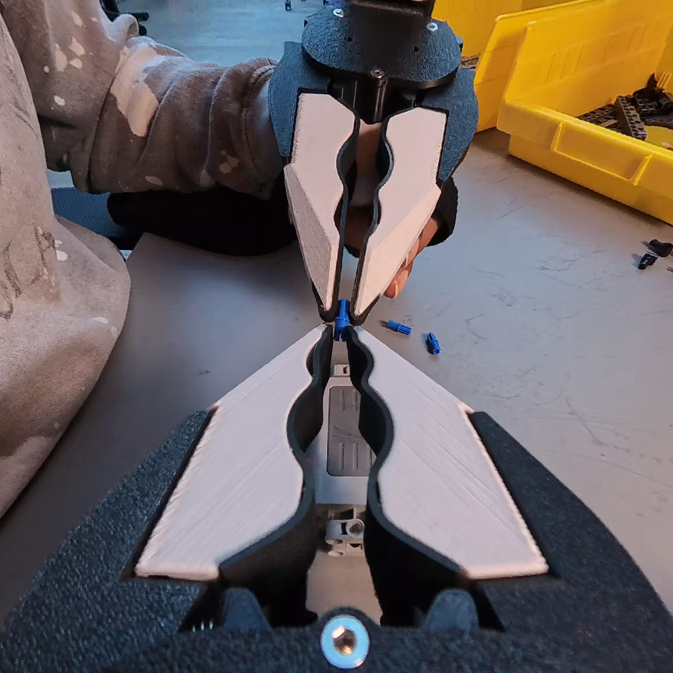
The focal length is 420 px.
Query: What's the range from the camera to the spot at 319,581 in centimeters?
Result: 16.6 cm from the camera.
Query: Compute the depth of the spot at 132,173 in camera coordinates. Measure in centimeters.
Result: It's roughly 34.2 cm from the lens.
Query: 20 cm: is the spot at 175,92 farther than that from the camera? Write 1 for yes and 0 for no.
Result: 1
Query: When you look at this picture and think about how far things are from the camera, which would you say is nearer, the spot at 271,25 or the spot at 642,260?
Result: Closer: the spot at 642,260
